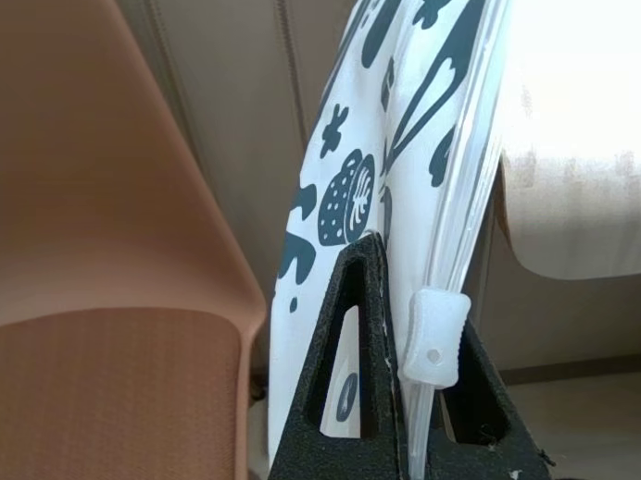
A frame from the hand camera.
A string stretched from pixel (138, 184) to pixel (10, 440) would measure 27 cm.
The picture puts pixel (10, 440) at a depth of 54 cm.
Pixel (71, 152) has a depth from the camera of 60 cm.
